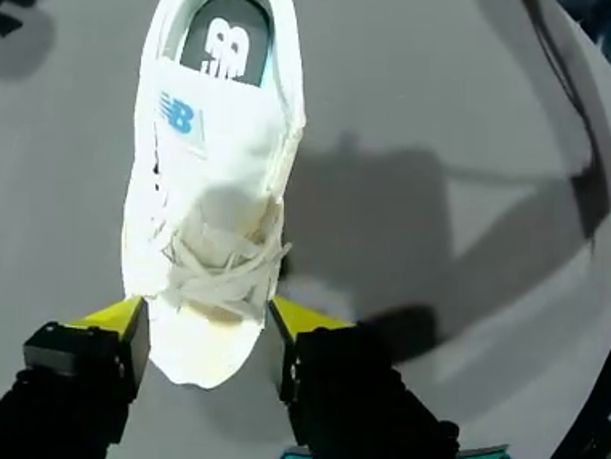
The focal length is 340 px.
(1) Depth reading at pixel <100, 138>?
Options: 11.3 centimetres | 21.6 centimetres | 41.4 centimetres | 79.3 centimetres
Solution: 21.6 centimetres
(2) Depth reading at pixel <42, 89>?
Options: 11.7 centimetres | 19.8 centimetres
Solution: 19.8 centimetres
(3) Depth reading at pixel <5, 337>?
Options: 32.8 centimetres | 21.2 centimetres | 50.7 centimetres
Solution: 21.2 centimetres
(4) Depth reading at pixel <10, 326>?
Options: 21.2 centimetres | 40.7 centimetres
Solution: 21.2 centimetres
(5) Depth reading at pixel <12, 345>?
Options: 21.4 centimetres | 41.2 centimetres
Solution: 21.4 centimetres
(6) Depth reading at pixel <238, 344>?
Options: 30.2 centimetres | 13.2 centimetres | 19.9 centimetres
Solution: 19.9 centimetres
(7) Depth of pixel <462, 13> from the viewer?
Options: 13.1 centimetres | 6.3 centimetres | 56.6 centimetres | 27.3 centimetres
Solution: 27.3 centimetres
